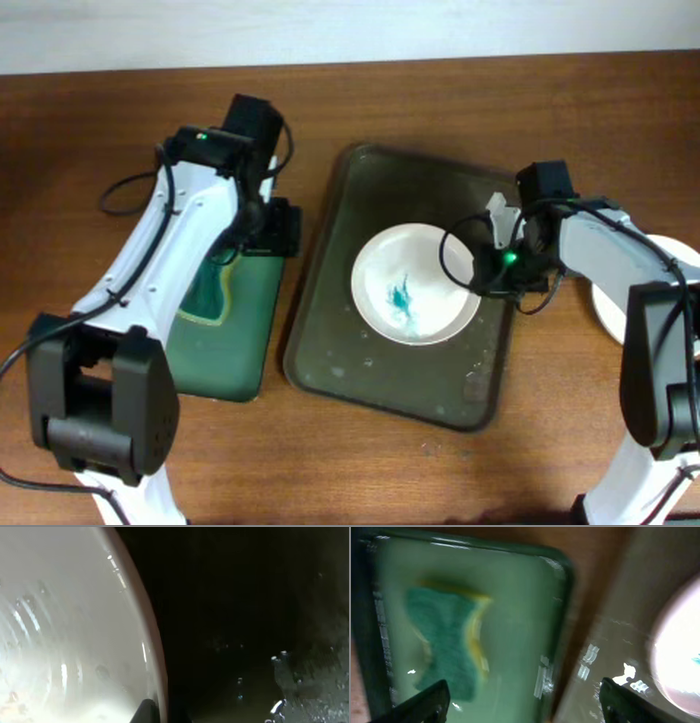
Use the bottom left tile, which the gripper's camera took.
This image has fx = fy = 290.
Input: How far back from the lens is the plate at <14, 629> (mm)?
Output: Approximately 114 millimeters
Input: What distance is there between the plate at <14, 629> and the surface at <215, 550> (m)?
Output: Approximately 0.087 meters
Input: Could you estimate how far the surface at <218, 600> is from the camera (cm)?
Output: Approximately 8.6 centimeters
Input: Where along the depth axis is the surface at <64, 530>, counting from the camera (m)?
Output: Approximately 0.091 meters
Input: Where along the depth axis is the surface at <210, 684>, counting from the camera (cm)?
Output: Approximately 9.7 centimeters
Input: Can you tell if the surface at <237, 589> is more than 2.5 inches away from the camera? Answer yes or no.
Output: Yes
